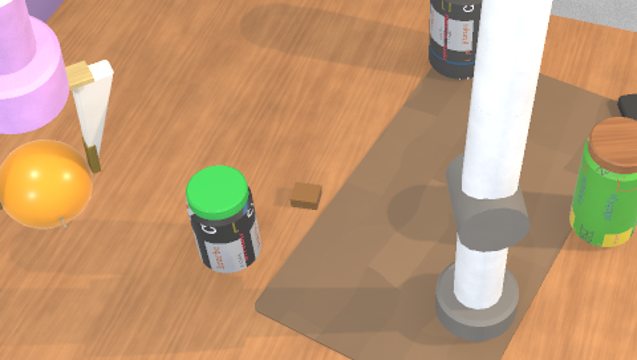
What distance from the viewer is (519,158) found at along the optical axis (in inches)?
30.75

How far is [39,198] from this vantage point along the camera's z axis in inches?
30.04

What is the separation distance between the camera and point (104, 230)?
3.540 ft

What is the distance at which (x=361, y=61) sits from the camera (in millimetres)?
1218

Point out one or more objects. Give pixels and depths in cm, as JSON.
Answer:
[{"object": "block", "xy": [305, 195], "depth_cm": 107.4}, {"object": "jar", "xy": [223, 218], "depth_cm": 95.9}]

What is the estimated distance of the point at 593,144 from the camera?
3.057ft

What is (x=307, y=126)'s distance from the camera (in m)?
1.155

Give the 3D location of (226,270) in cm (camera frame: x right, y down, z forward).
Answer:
(-9.4, 9.2, 102.1)

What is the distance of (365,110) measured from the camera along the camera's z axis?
1.165m

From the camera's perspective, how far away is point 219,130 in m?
1.160
